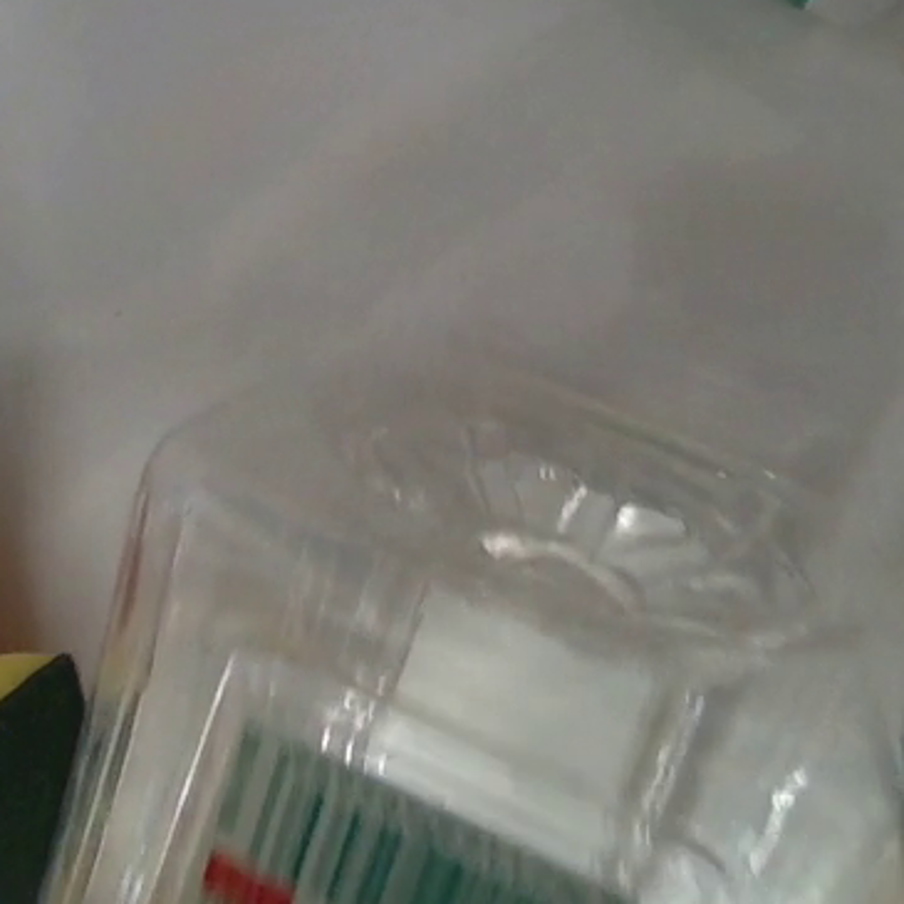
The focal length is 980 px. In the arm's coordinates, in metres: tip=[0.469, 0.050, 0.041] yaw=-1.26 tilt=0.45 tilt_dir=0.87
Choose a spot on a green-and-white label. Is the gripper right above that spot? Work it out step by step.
Green-and-white label: at (330, 860)
Spot straight below the gripper: (496, 707)
Gap right in the picture: about -0.001 m
Gap up in the picture: about 0.007 m, ignoring height (the point only appears below the landing spot because of the viewpoint)
Picture right, in the arm's axes = (cos(yaw), sin(yaw)) = (cos(-1.26), sin(-1.26)) = (0.306, -0.952)
Picture up, in the arm's axes = (-sin(yaw), cos(yaw)) = (0.952, 0.306)
Move = gap right * picture right + gap up * picture up = -0.001 * (0.306, -0.952) + 0.007 * (0.952, 0.306) = (0.006, 0.003) m
New position = tip + move = (0.469, 0.050) + (0.006, 0.003) = (0.475, 0.053) m
Length of the move = sqrt(0.006^2 + 0.003^2) = 0.007 m
Lined up (within 0.02 m)? 0.007 < 0.02, so yes
